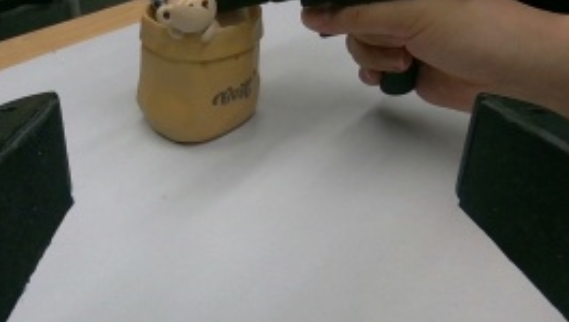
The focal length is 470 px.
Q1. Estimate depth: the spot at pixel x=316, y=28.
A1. 26.8 cm

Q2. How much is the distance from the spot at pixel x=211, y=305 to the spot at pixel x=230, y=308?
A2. 0.9 cm

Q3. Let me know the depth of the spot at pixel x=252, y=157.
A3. 29.9 cm

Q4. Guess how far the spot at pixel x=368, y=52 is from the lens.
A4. 29.8 cm

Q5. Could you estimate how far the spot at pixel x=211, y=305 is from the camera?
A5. 21.3 cm

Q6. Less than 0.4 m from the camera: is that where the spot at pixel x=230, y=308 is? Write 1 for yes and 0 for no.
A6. 1

